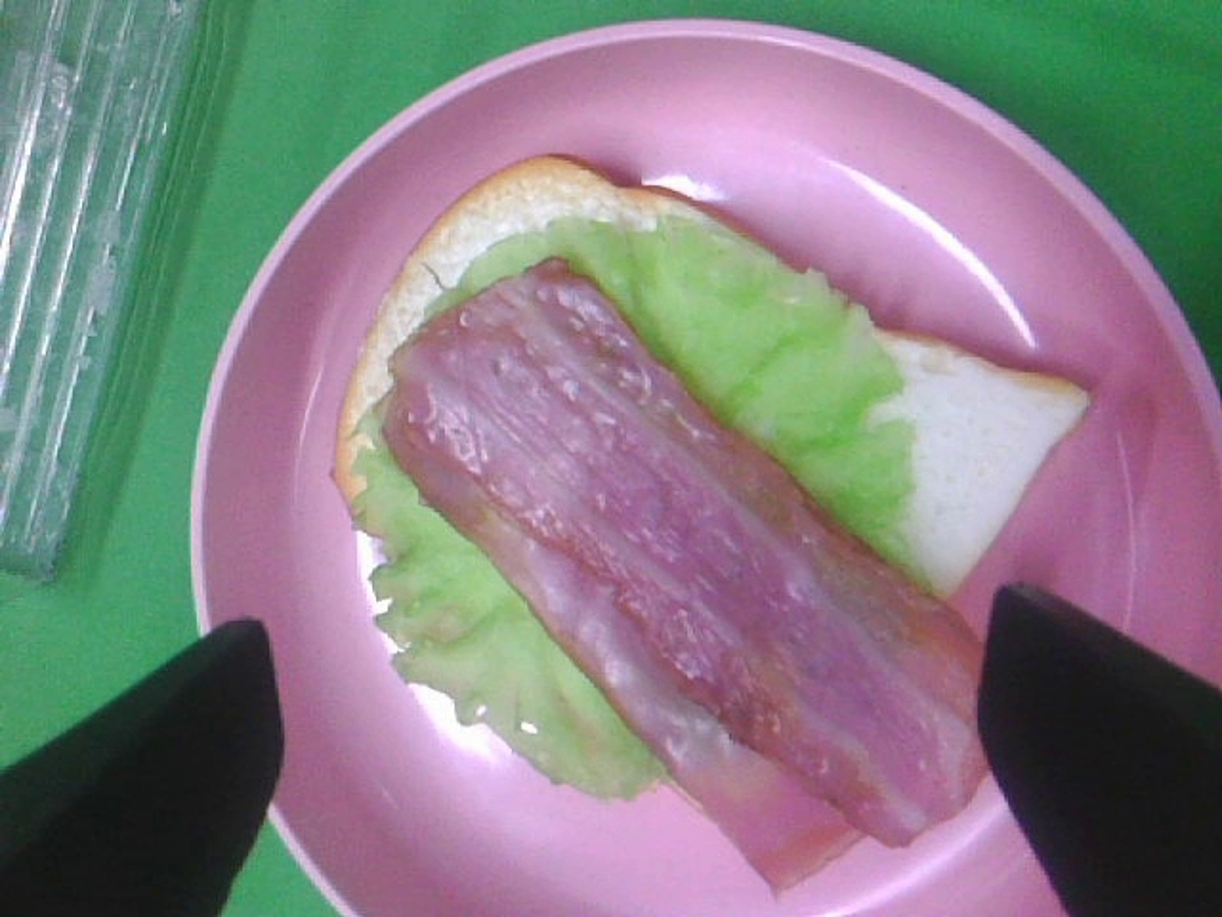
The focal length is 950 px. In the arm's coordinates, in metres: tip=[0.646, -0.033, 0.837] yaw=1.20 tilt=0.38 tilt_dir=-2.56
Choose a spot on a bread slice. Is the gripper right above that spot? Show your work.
Bread slice: at (986, 421)
Going straight down, the gripper lands at: (712, 534)
Gap right in the image ≈ 0.049 m
Gap up in the image ≈ 0.023 m
Image right, in the arm's axes = (cos(yaw), sin(yaw)) = (cos(1.20), sin(1.20)) = (0.362, 0.932)
Image up, in the arm's axes = (-sin(yaw), cos(yaw)) = (-0.932, 0.362)
Move = gap right × image right + gap up × image up = 0.049 × (0.362, 0.932) + 0.023 × (-0.932, 0.362) = (-0.004, 0.054) m
Target = tip + move = (0.646, -0.033) + (-0.004, 0.054) = (0.642, 0.021) m
Length of the move = √((-0.004)² + 0.054²) = 0.054 m
Lined up (within 0.02 m)? 0.054 ≥ 0.02, so no
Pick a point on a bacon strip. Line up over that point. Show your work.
Bacon strip: at (642, 526)
Going straight down, the gripper lands at: (712, 534)
Gap right in the image ≈ -0.013 m
Gap up in the image ≈ 0.001 m
Image right, in the arm's axes = (cos(yaw), sin(yaw)) = (cos(1.20), sin(1.20)) = (0.362, 0.932)
Image up, in the arm's axes = (-sin(yaw), cos(yaw)) = (-0.932, 0.362)
Move = gap right × image right + gap up × image up = -0.013 × (0.362, 0.932) + 0.001 × (-0.932, 0.362) = (-0.006, -0.012) m
Target = tip + move = (0.646, -0.033) + (-0.006, -0.012) = (0.640, -0.045) m
Length of the move = √((-0.006)² + (-0.012)²) = 0.013 m
Already lined up (within 0.02 m)? 0.013 < 0.02, so yes
